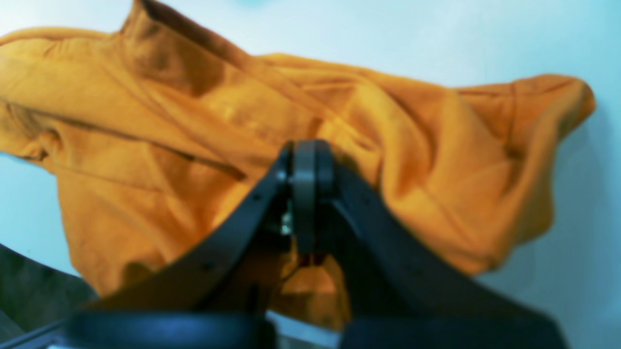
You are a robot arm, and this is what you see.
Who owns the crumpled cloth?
Can't tell from the photo.
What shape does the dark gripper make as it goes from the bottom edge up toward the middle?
It tapers, roughly like a triangle.
What distance is there between the point at (571, 136) and the bunched t-shirt located at (146, 120)? Answer in a sentence.
I'd say 199 millimeters.
Taking depth into account, what's the distance between the point at (86, 204) and the point at (64, 119)? Answer in a sentence.
It comes to 53 millimeters.
Could you estimate how far the bunched t-shirt located at (146, 120) is from the camera? Answer in a sentence.
I'd say 141 millimeters.
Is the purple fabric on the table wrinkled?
It's wrinkled, but it's orange, not purple.
